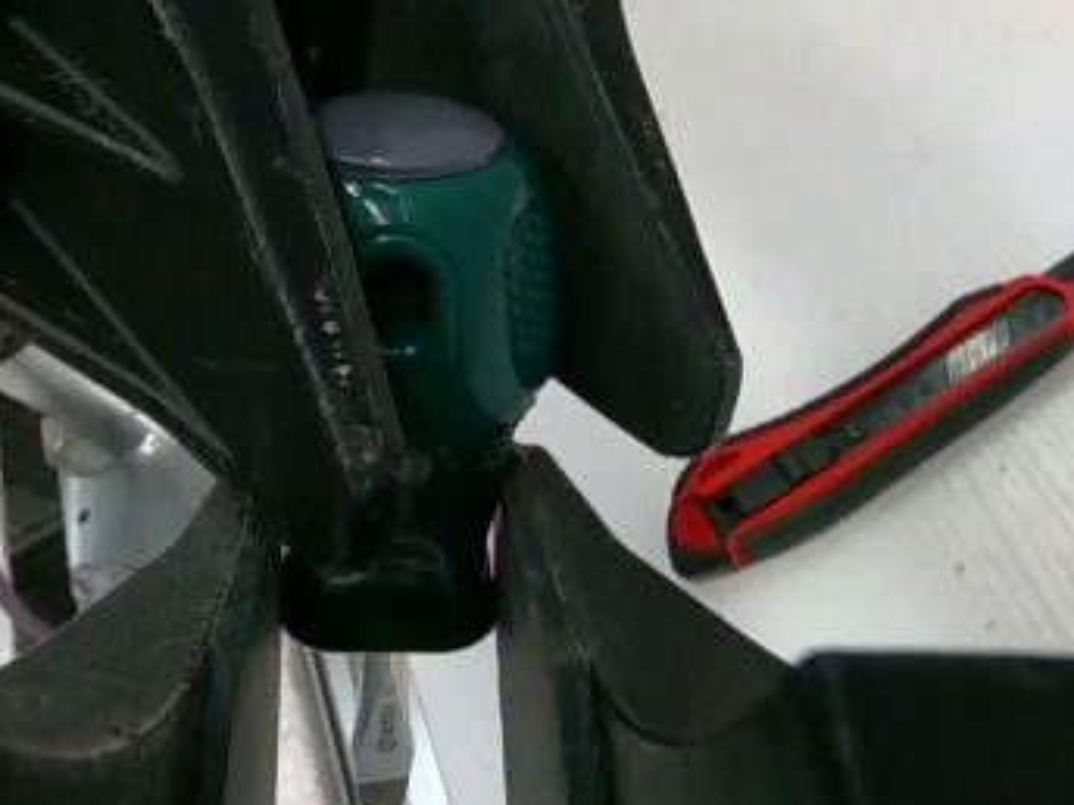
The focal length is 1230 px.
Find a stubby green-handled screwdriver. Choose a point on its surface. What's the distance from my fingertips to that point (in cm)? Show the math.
Where the fingertips would meet: pixel (389, 473), depth: about 14.9 cm
Stubby green-handled screwdriver: pixel (441, 201), depth: about 12.1 cm
Ahead = object depth - fingertip depth = 12.1 - 14.9 = -2.8 cm
Right of the fingertips: about 0.6 cm
Down from the fingertips: about -3.1 cm
Total distance = sqrt(ahead^2 + right^2 + down^2) = sqrt((-2.8)^2 + 0.6^2 + (-3.1)^2) = 4.2 cm
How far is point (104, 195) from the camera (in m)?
0.126
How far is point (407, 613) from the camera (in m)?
0.127
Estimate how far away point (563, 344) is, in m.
0.139
